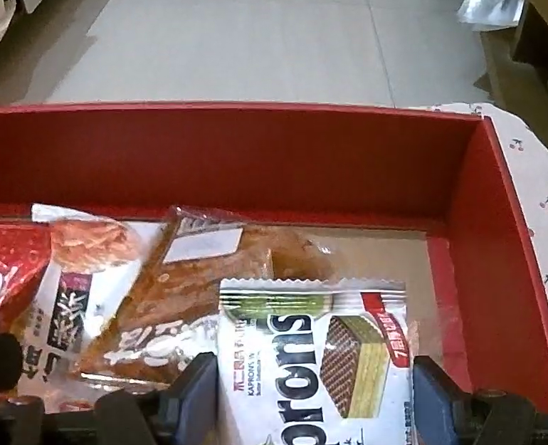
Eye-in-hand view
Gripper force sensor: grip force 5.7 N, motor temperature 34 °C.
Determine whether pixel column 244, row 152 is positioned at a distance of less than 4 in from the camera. No.
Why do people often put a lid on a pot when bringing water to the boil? The lid keeps heat in, so the water boils sooner.
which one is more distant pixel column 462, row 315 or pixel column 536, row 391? pixel column 462, row 315
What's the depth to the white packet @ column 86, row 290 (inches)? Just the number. 8
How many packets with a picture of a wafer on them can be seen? There is one packet with a picture of a wafer on it.
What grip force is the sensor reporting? The sensor is reporting a grip force of 5.7 N.
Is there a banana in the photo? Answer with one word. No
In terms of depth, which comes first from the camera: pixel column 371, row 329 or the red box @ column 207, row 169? pixel column 371, row 329
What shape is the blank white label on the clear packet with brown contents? The label is roughly rectangular.
